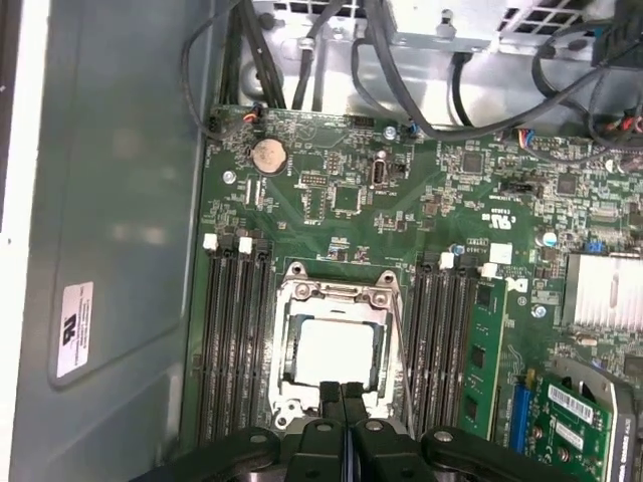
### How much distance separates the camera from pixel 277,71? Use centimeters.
25.9 centimeters

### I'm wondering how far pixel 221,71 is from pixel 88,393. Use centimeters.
20.1 centimeters

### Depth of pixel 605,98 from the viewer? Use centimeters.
24.3 centimeters

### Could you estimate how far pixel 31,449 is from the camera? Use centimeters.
11.7 centimeters

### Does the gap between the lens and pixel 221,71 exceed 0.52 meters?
No

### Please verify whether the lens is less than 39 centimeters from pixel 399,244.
Yes

